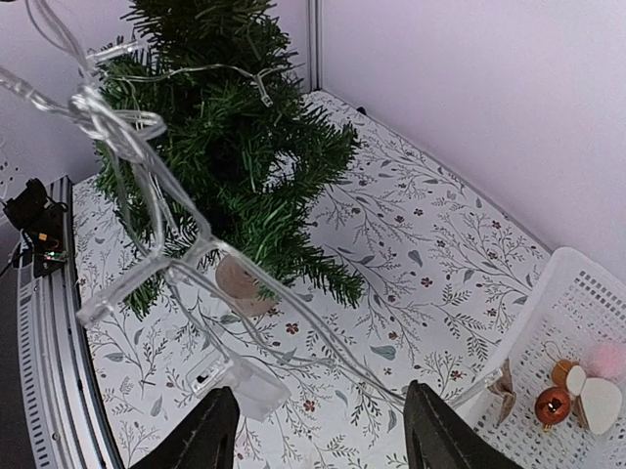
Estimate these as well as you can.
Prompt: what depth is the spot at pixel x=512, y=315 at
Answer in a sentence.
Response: The spot at pixel x=512, y=315 sits 413 mm from the camera.

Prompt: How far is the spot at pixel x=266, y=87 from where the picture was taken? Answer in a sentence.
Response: The spot at pixel x=266, y=87 sits 200 mm from the camera.

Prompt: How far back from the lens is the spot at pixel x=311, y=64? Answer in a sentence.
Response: In camera coordinates, the spot at pixel x=311, y=64 has a depth of 871 mm.

